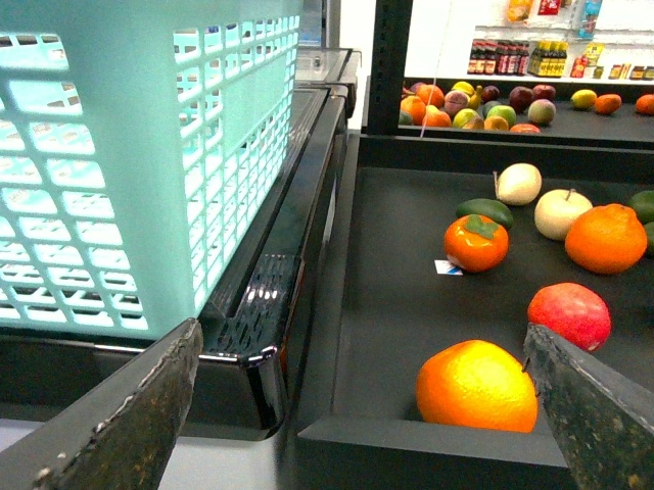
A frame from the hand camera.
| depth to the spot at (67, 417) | 6.5 cm |
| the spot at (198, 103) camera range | 18.6 cm |
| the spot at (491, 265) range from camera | 56.4 cm |
